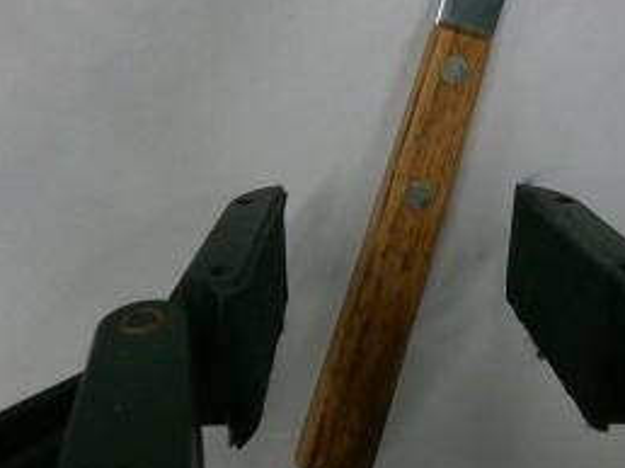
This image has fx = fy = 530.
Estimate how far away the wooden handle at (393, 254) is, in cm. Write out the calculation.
True span ≈ 1.5 cm
Edge pixels: (364, 246), (429, 266)
Apparent span = sqrt((429 - 364)^2 + (266 - 246)^2) = 68 px
Depth = focal length * true span / apparent span = 530 * 1.5 / 68 = 11.7 cm
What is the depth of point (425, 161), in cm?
11.3
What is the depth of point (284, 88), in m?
0.120
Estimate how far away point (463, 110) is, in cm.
11.3
